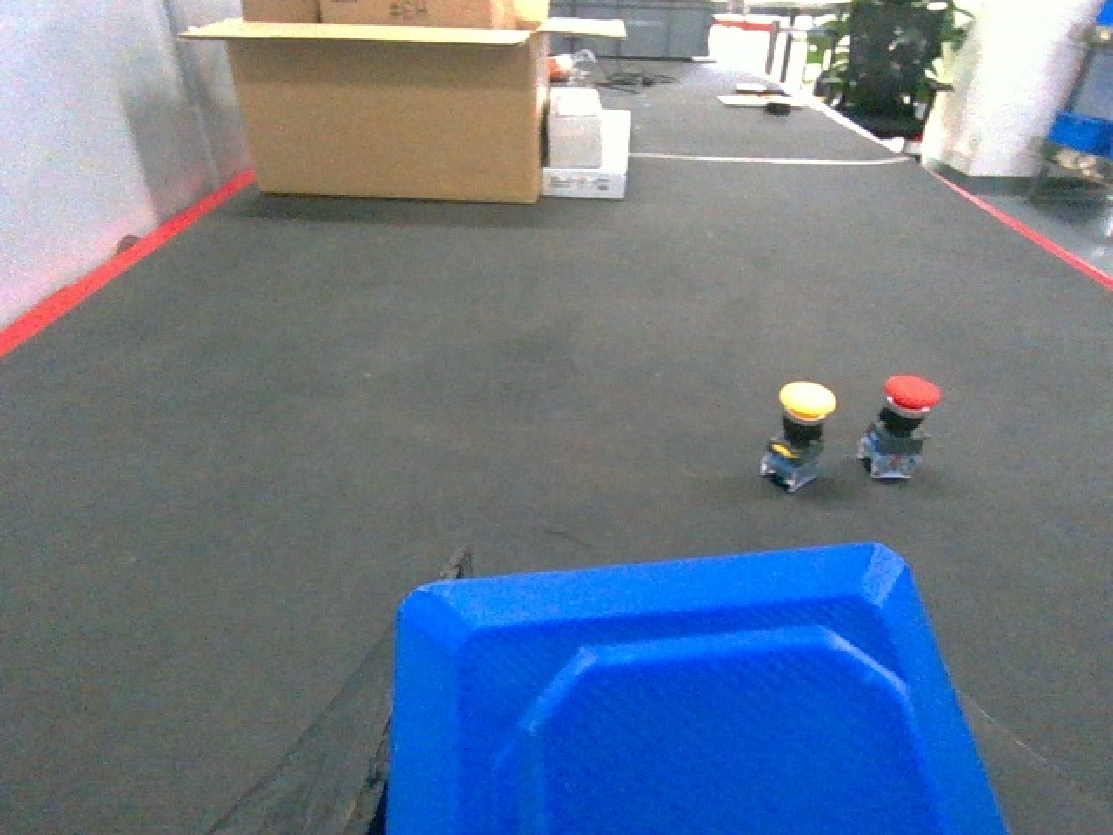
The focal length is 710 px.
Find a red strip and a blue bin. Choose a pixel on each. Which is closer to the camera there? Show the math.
Red strip: at (53, 308), depth: about 80.6 cm
Blue bin: at (759, 694), depth: about 5.9 cm
Compare the depths: 5.9 < 80.6
Closer to the camera: blue bin
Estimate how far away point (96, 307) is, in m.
0.799
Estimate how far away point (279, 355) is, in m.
0.713
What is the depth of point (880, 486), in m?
0.555
